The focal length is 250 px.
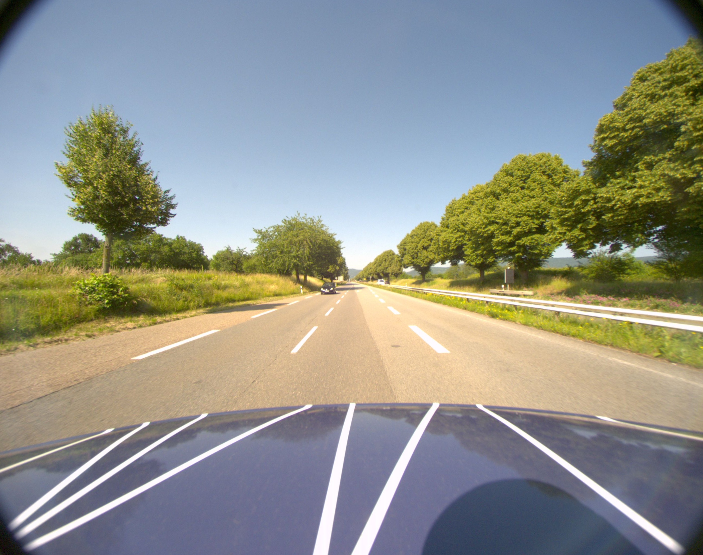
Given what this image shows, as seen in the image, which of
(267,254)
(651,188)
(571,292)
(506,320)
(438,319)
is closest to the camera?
(506,320)

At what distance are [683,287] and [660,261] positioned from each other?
10572 mm

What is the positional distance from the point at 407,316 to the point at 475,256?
1086 inches

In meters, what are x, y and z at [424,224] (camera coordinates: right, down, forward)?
(19.85, -15.59, 68.94)

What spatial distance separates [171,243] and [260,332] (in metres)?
70.7

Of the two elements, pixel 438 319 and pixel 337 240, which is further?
pixel 337 240

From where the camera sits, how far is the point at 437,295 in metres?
18.0

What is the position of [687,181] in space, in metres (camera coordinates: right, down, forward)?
(16.58, -4.87, 12.25)

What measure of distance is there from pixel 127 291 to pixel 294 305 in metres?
8.76

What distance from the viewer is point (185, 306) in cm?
1395

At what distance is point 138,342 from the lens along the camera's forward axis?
24.1ft

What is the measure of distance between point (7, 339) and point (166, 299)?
248 inches

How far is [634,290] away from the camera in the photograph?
756 inches

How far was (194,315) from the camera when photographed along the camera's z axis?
12482 millimetres

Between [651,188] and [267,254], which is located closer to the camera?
[651,188]

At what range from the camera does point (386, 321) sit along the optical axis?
9.57 metres

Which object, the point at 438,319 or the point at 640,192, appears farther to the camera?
the point at 640,192

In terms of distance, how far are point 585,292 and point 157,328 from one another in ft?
101

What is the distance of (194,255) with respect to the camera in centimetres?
6716

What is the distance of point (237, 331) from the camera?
864 cm

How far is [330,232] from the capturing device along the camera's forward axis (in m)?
39.3

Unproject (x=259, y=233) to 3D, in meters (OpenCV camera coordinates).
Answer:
(-13.65, -6.81, 35.94)

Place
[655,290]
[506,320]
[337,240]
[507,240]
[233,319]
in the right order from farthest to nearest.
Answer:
[337,240]
[507,240]
[655,290]
[233,319]
[506,320]
